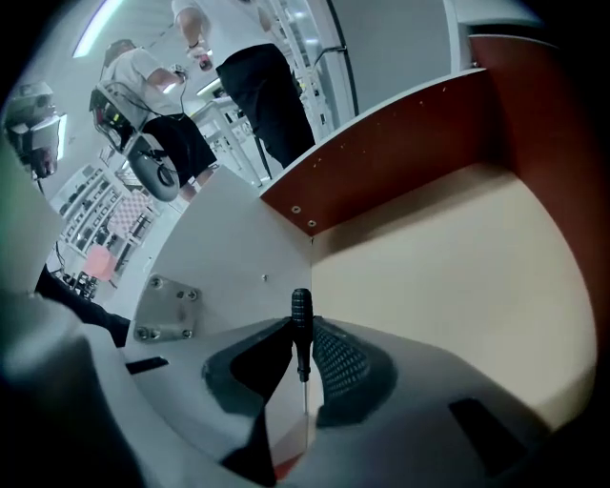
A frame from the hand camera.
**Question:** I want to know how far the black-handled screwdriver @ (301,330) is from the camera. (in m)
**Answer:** 0.103 m or so.

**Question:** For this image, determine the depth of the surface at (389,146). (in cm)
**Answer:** Roughly 10.9 cm.

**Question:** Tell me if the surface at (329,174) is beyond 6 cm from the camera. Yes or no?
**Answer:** Yes

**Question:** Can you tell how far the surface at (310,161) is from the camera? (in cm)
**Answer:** Roughly 13.2 cm.

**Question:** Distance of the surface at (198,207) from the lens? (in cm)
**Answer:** 11.4 cm.

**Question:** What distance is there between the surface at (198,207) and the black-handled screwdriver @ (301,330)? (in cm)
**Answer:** About 13.9 cm, straight-line.

